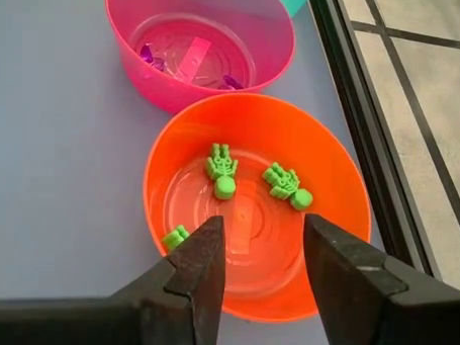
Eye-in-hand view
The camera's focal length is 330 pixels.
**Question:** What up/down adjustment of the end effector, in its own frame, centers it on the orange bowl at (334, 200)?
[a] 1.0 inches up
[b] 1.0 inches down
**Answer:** b

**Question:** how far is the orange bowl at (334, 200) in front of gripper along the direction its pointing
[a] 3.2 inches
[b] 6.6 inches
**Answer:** a

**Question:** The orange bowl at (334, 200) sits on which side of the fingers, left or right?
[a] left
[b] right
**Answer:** b

